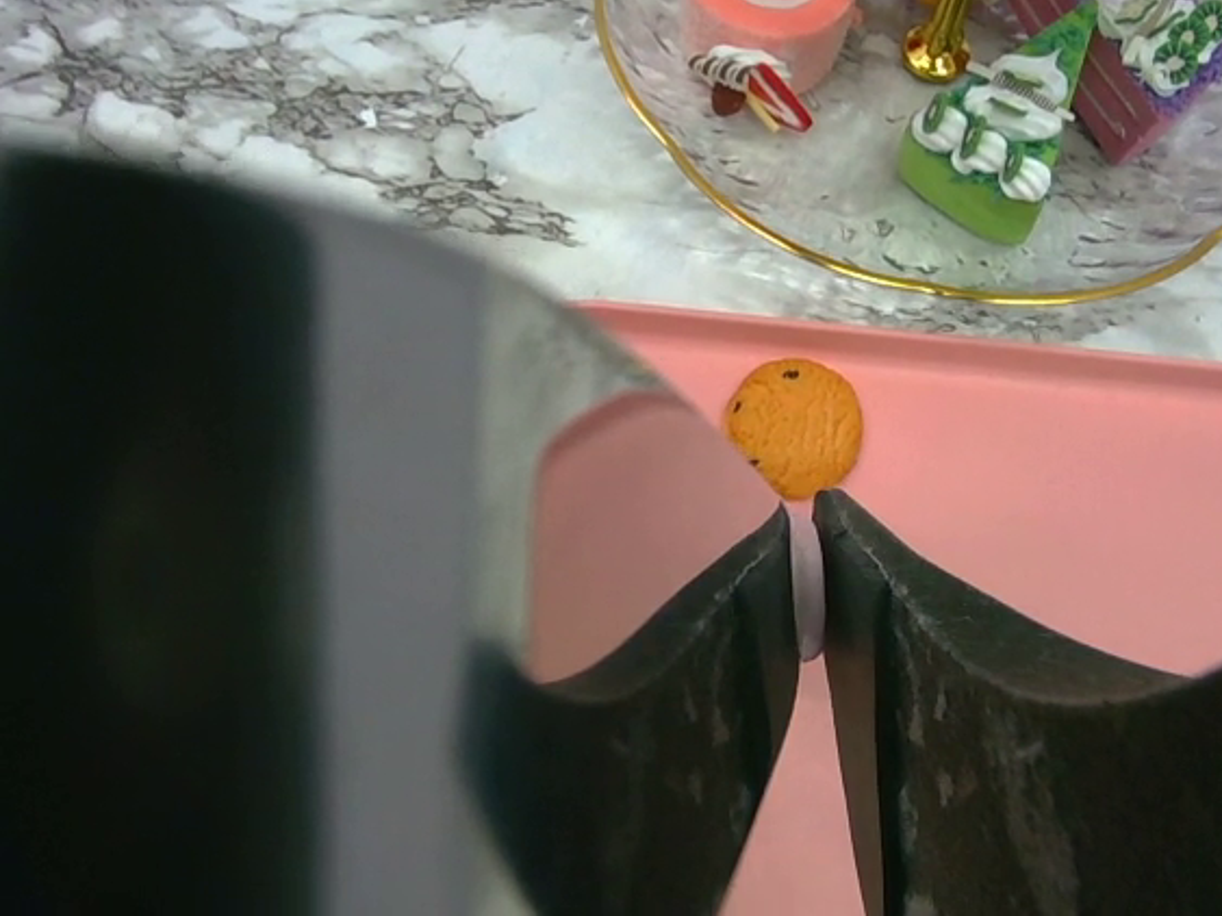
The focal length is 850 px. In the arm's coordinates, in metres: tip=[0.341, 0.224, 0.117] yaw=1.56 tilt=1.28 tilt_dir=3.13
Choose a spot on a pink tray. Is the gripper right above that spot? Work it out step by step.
Pink tray: at (1175, 513)
Where the gripper would land: (679, 611)
Gap right in the picture ≈ 0.147 m
Gap up in the picture ≈ 0.027 m
Picture right, in the arm's axes = (cos(yaw), sin(yaw)) = (cos(1.56), sin(1.56)) = (0.011, 1.000)
Picture up, in the arm's axes = (-sin(yaw), cos(yaw)) = (-1.000, 0.011)
Move = gap right × picture right + gap up × picture up = 0.147 × (0.011, 1.000) + 0.027 × (-1.000, 0.011) = (-0.025, 0.147) m
Target = tip + move = (0.341, 0.224) + (-0.025, 0.147) = (0.316, 0.371) m
Length of the move = √((-0.025)² + 0.147²) = 0.149 m
Lined up (within 0.02 m)? 0.149 ≥ 0.02, so no
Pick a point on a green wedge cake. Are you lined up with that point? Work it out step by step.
Green wedge cake: at (982, 150)
Where the gripper would land: (679, 611)
Gap right in the picture ≈ 0.090 m
Gap up in the picture ≈ 0.124 m
Picture right, in the arm's axes = (cos(yaw), sin(yaw)) = (cos(1.56), sin(1.56)) = (0.011, 1.000)
Picture up, in the arm's axes = (-sin(yaw), cos(yaw)) = (-1.000, 0.011)
Move = gap right × picture right + gap up × picture up = 0.090 × (0.011, 1.000) + 0.124 × (-1.000, 0.011) = (-0.123, 0.091) m
Target = tip + move = (0.341, 0.224) + (-0.123, 0.091) = (0.218, 0.315) m
Length of the move = √((-0.123)² + 0.091²) = 0.153 m
Lined up (within 0.02 m)? 0.153 ≥ 0.02, so no
